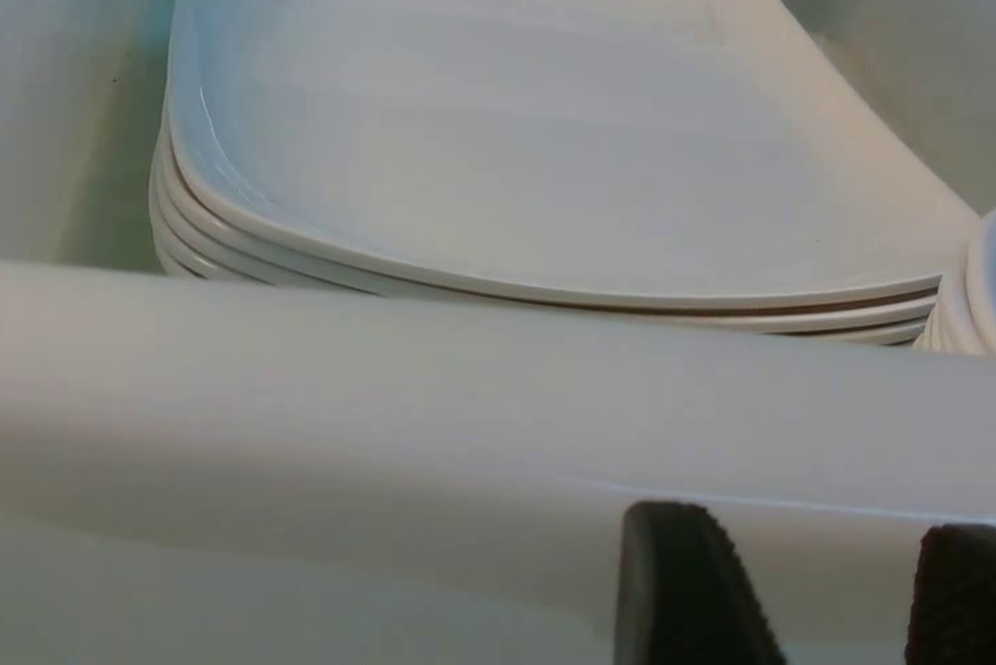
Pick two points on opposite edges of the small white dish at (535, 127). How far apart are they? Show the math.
Real span ≈ 23.5 cm
Opposite edges: (169, 87), (915, 158)
Apparent span = √((915 − 169)² + (158 − 87)²) = 749 px
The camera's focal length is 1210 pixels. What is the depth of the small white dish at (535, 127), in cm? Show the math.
Distance = focal length × real span ÷ apparent span = 1210 × 23.5 ÷ 749 = 38.0 cm
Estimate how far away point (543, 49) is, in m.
0.45
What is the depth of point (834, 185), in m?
0.38
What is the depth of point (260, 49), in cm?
41.7
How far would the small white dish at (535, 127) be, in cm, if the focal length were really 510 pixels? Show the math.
Distance = focal length × real span ÷ apparent span = 510 × 23.5 ÷ 749 = 16.0 cm
